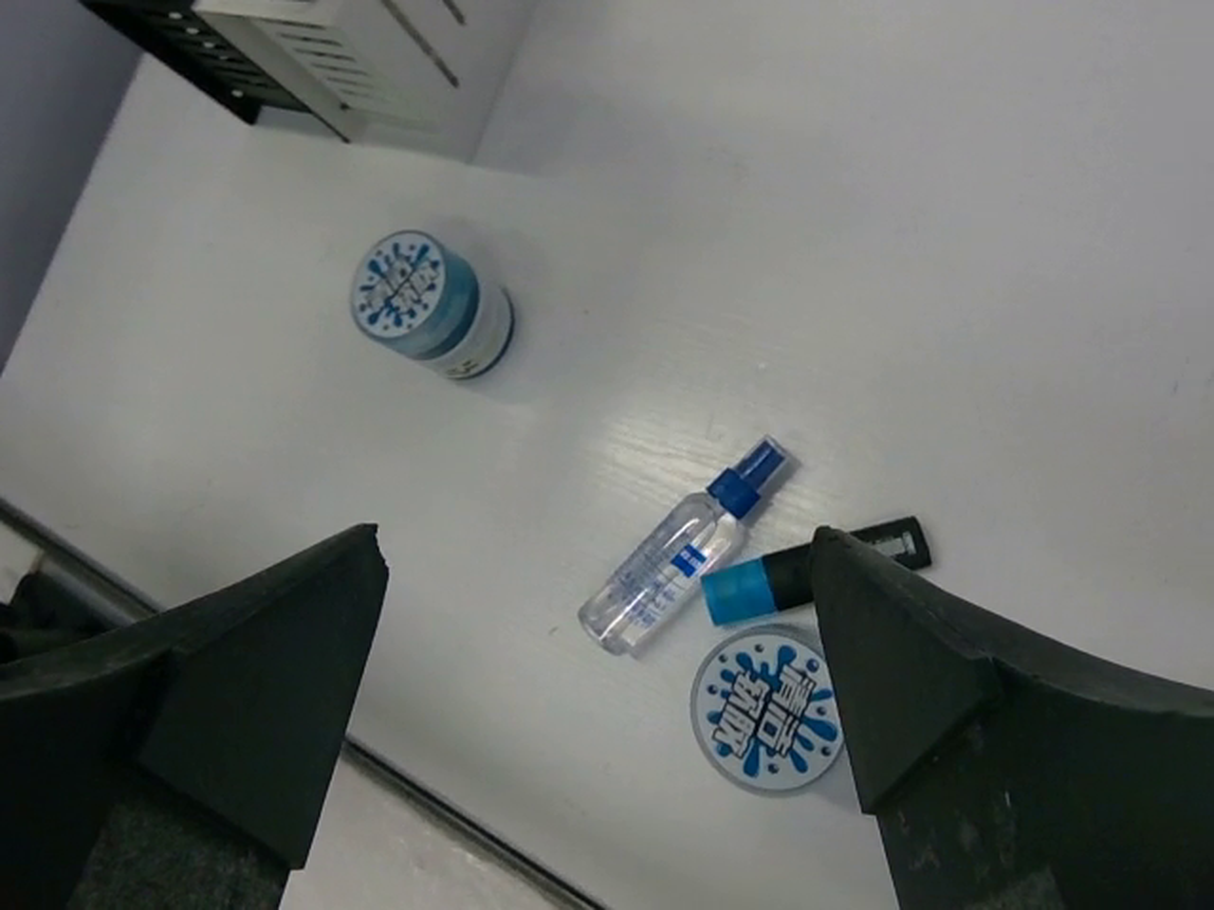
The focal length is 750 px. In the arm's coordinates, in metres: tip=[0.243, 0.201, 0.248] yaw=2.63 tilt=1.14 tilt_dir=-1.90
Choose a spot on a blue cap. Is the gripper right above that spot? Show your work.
Blue cap: at (740, 484)
Spot straight below the gripper: (788, 590)
Error right in the image ~ -0.018 m
Error up in the image ~ 0.049 m
Image right, in the arm's axes = (cos(yaw), sin(yaw)) = (cos(2.63), sin(2.63)) = (-0.872, 0.490)
Image up, in the arm's axes = (-sin(yaw), cos(yaw)) = (-0.490, -0.872)
Move = error right * image right + error up * image up = -0.018 * (-0.872, 0.490) + 0.049 * (-0.490, -0.872) = (-0.008, -0.052) m
Target = tip + move = (0.243, 0.201) + (-0.008, -0.052) = (0.235, 0.149) m
Distance to move = sqrt((-0.008)**2 + (-0.052)**2) = 0.053 m
Lined up (within 0.02 m)? 0.053 >= 0.02, so no
